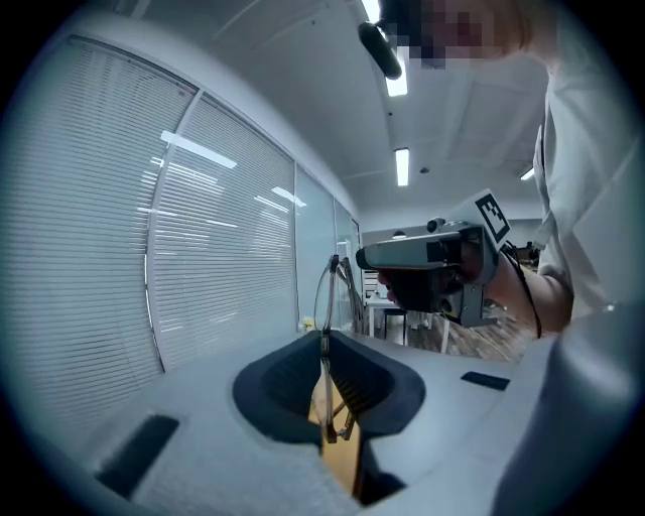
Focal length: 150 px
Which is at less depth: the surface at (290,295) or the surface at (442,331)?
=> Should be the surface at (290,295).
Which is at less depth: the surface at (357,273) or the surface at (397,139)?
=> Should be the surface at (397,139).
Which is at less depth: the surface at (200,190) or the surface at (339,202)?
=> Should be the surface at (200,190).
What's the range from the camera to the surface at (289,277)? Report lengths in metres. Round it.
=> Maybe 1.3 m.
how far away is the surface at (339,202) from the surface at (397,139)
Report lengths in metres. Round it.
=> The distance is about 1.7 m.
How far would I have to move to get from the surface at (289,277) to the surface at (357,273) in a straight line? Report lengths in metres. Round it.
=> Around 2.5 m.
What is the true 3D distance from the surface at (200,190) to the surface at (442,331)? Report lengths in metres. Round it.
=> About 3.3 m.
